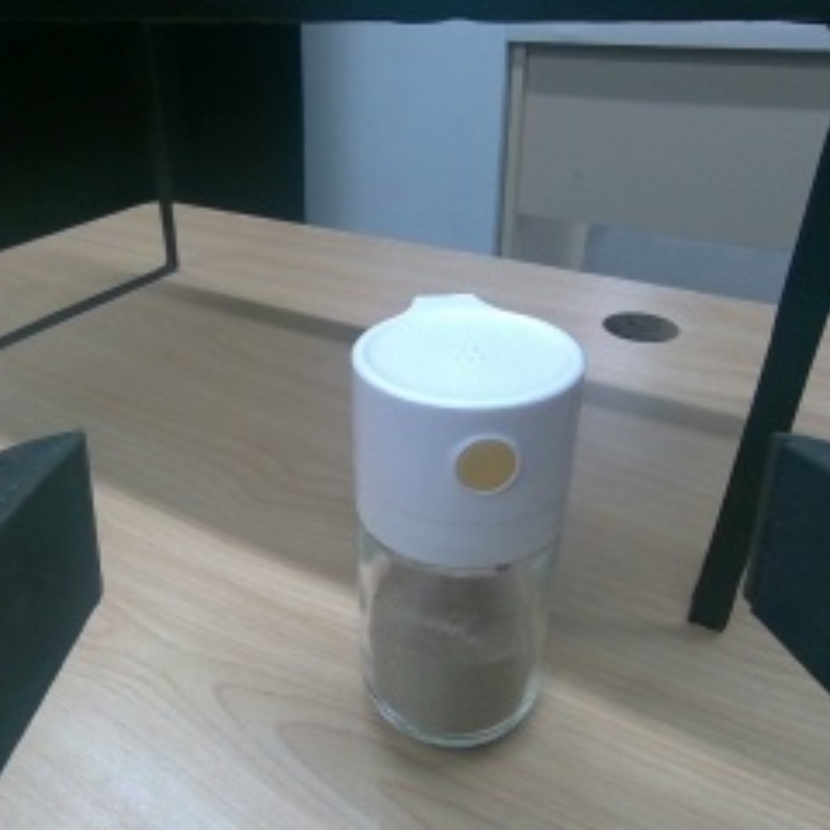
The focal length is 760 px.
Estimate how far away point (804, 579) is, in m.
0.09
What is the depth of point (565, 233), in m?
2.10
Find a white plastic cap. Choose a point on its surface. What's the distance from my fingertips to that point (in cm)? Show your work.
Where the fingertips would meet: pixel (415, 458), depth ~ 11.2 cm
White plastic cap: pixel (468, 534), depth ~ 23.5 cm
Forward = object depth - fingertip depth = 23.5 - 11.2 = 12.3 cm
Right of the fingertips ~ 2.6 cm
Down from the fingertips ~ 3.1 cm
Straight-line distance = sqrt(forward**2 + right**2 + down**2) = sqrt(12.3**2 + 2.6**2 + 3.1**2) = 12.9 cm
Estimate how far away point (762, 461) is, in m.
0.29
